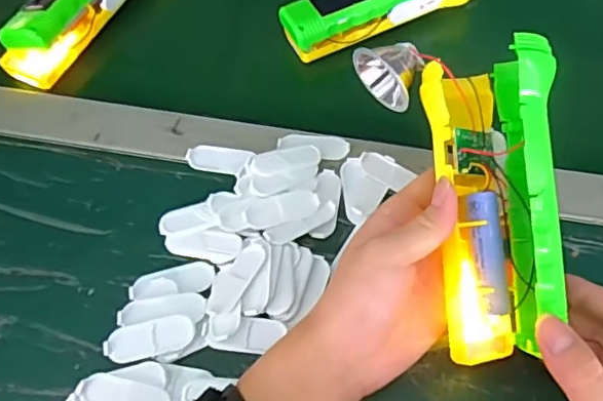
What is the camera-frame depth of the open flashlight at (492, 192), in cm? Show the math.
Edge pixels: (433, 57), (460, 365)
Actual size parallel to the image plane: about 16.7 cm
Size in pixels = sqrt((460 - 433)^2 + (365 - 57)^2) = 309 px
Focal length: about 580 px
Distance = focal length * actual size / size in pixels = 580 * 16.7 / 309 = 31.3 cm
